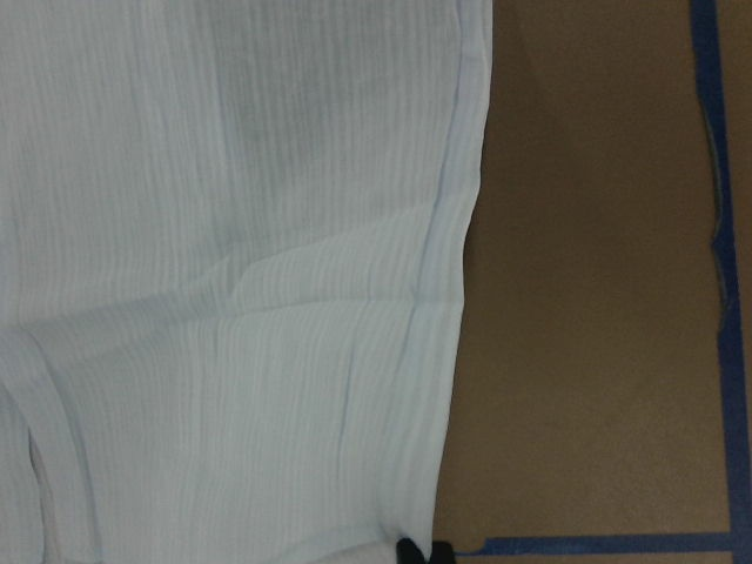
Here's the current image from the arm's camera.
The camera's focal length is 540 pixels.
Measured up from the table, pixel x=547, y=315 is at 0.000 m.
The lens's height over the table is 0.255 m.
